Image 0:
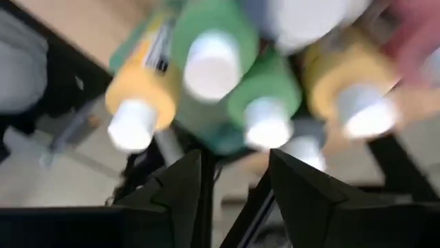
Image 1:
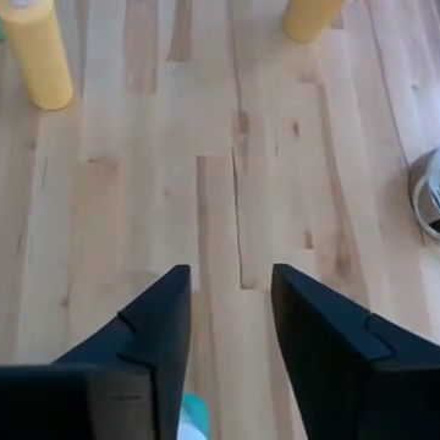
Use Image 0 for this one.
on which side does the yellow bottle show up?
Right.
